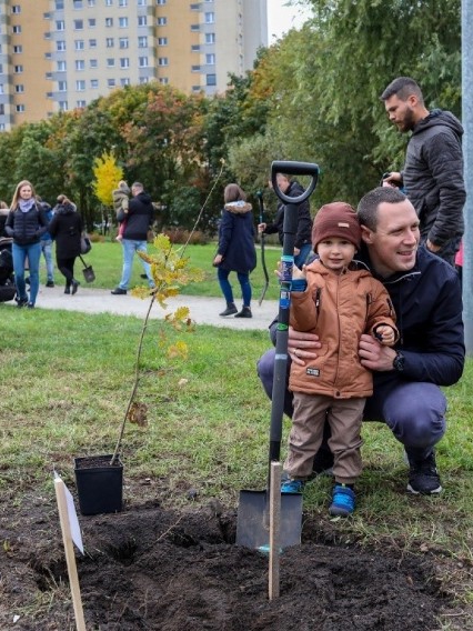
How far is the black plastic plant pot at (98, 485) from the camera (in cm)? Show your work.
Endpoints: (97, 455), (97, 515)
Real size ≈ 26.1 cm
Size in the image = 515 − 455 = 60 px
Focal length ≈ 860 px
Depth = focal length × real size / size in the image = 860 × 26.1 / 60 = 374.1 cm
